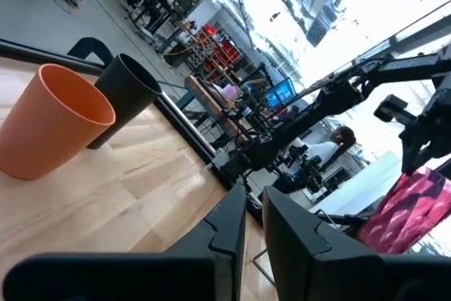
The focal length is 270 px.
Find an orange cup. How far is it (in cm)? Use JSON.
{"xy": [61, 114], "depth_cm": 22.7}
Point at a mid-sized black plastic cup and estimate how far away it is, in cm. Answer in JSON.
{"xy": [126, 83], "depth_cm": 34.6}
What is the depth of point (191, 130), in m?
0.821
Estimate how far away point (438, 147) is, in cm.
43.7
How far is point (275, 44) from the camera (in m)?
4.881
